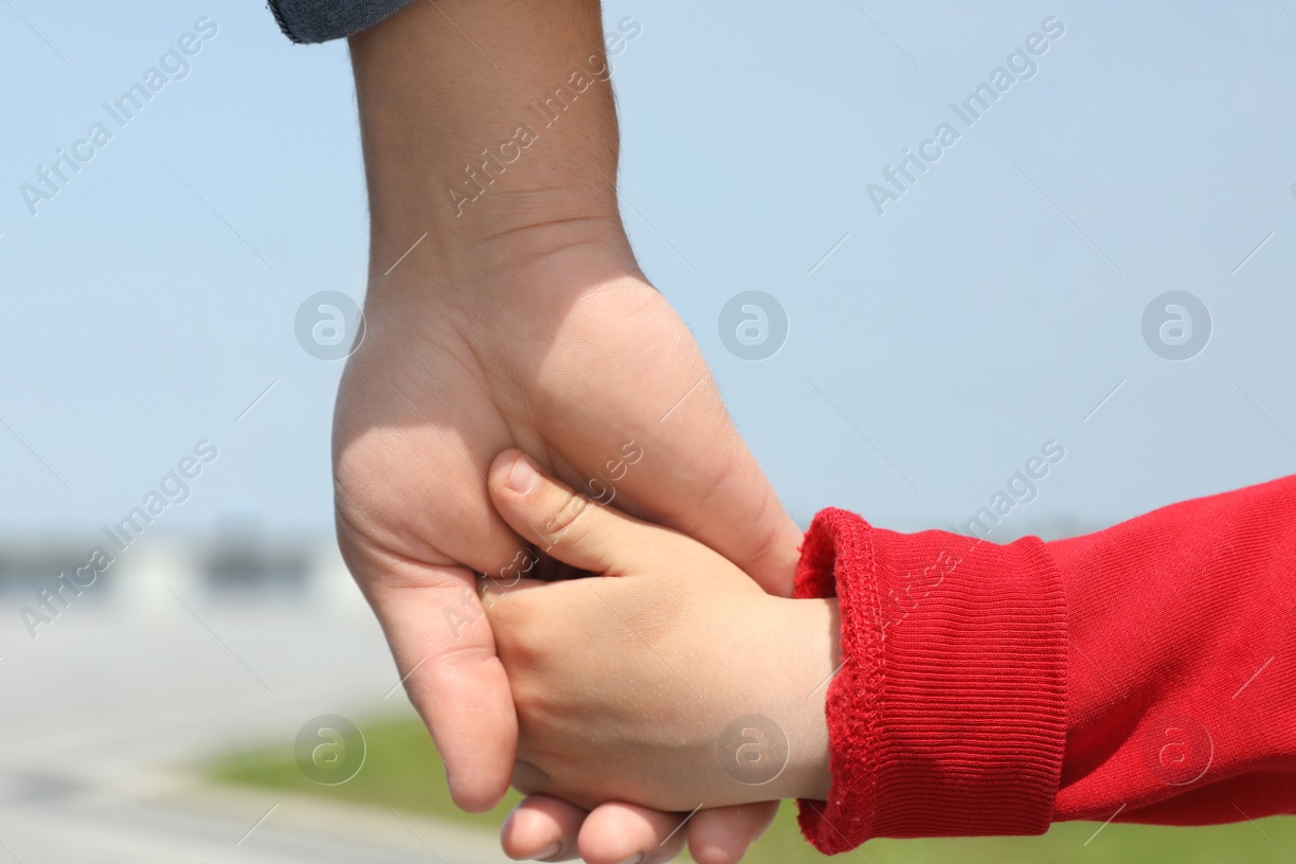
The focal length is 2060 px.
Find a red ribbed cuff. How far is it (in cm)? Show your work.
Position in the image: (937, 684)
Endpoints: (923, 532), (951, 832)
Apparent size = √((951 - 923)² + (832 - 532)²) = 301 px
Physical size ≈ 7.0 cm
Depth = focal length × physical size / apparent size = 2060 × 7.0 / 301 = 47.9 cm
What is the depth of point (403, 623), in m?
0.508
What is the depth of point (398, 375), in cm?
48.8
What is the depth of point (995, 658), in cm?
47.5
